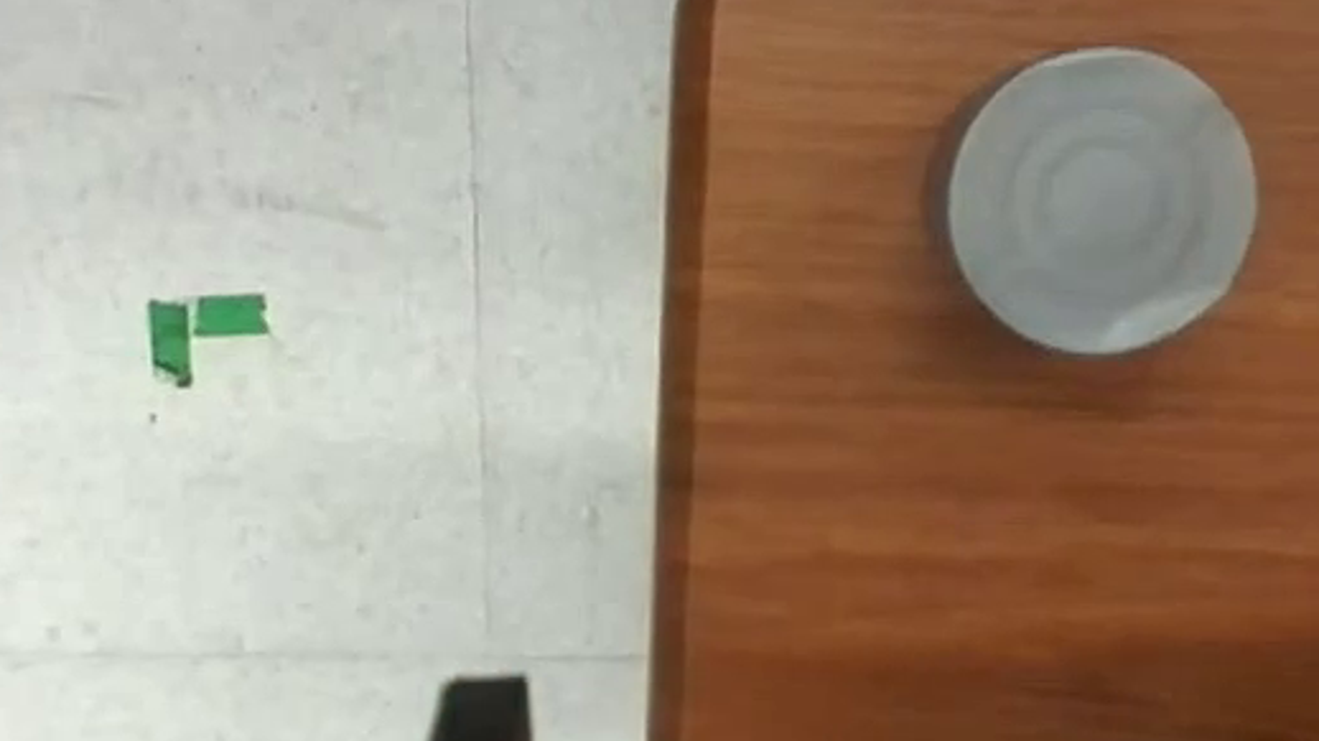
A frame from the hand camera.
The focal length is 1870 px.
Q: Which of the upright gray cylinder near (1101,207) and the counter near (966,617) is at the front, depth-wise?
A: It looks like the upright gray cylinder is nearer.
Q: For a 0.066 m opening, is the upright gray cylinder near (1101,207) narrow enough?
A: yes
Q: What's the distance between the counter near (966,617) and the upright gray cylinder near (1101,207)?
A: Roughly 4 in.
